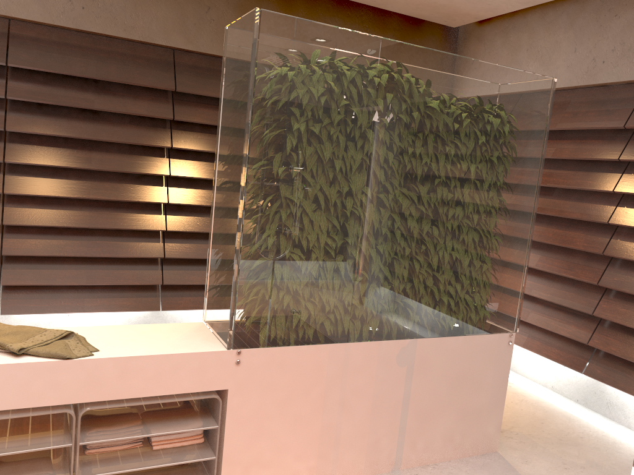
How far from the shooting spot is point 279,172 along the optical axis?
1.97m

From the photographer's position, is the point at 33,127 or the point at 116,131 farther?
the point at 116,131

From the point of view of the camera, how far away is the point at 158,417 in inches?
80.6

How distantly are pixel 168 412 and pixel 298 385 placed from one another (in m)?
0.51

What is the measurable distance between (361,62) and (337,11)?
236cm

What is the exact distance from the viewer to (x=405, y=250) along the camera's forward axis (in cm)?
227

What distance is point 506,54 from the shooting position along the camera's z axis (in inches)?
164

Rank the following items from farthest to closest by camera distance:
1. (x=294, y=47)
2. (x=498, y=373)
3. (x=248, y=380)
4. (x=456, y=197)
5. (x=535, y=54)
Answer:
(x=535, y=54) → (x=498, y=373) → (x=456, y=197) → (x=248, y=380) → (x=294, y=47)

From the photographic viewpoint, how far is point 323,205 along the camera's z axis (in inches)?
81.6

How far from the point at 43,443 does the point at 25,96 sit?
2.29 meters

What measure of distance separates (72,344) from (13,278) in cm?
189

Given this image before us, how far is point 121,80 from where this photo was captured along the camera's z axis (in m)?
3.50

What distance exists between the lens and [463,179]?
235cm

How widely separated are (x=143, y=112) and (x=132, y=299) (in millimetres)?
1264

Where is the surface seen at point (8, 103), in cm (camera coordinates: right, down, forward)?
(-187, -81, 332)

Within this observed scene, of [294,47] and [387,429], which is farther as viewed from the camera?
[387,429]

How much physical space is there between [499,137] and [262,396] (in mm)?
1485

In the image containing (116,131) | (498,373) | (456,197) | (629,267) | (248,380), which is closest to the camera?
(248,380)

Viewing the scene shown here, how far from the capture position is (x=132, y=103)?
3580 mm

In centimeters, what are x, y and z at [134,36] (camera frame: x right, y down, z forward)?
(-119, -130, 356)

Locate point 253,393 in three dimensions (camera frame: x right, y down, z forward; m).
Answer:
(-0.24, 0.59, 2.07)

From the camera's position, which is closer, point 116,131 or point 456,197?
point 456,197

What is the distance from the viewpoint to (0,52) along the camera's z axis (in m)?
3.22
